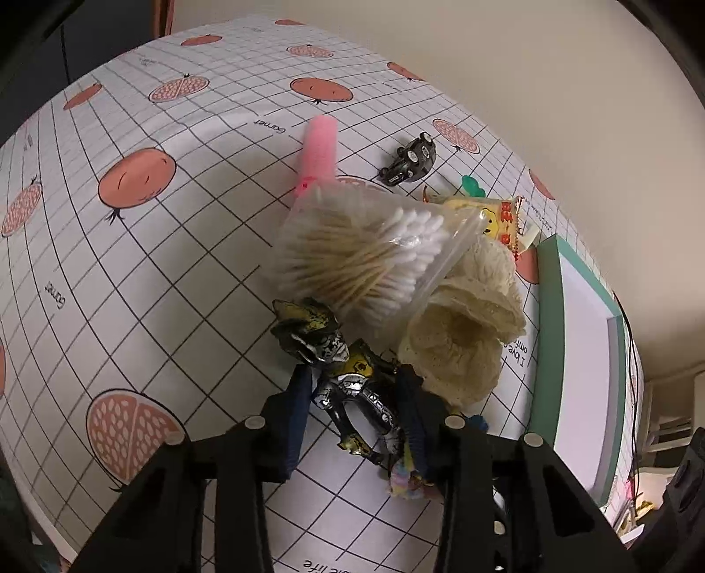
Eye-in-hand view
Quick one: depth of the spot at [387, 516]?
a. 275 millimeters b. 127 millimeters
b. 127 millimeters

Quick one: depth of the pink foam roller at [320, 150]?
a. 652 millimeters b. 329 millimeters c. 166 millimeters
c. 166 millimeters

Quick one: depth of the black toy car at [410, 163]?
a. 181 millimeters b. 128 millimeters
a. 181 millimeters

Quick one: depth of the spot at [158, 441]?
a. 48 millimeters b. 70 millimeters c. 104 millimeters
c. 104 millimeters

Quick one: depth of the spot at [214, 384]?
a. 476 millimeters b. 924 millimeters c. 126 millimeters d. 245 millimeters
c. 126 millimeters

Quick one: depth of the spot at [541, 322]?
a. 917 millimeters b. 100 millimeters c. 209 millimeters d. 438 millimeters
c. 209 millimeters

